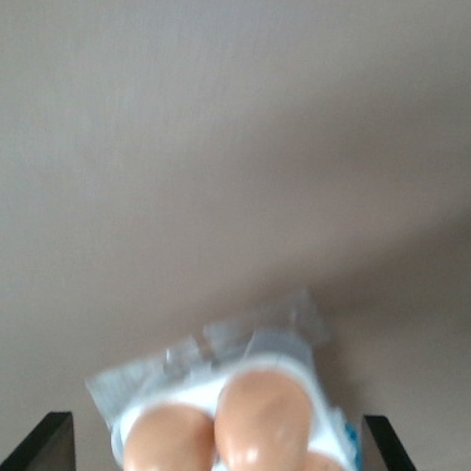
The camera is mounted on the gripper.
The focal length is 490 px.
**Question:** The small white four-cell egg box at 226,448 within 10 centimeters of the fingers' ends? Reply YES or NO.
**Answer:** YES

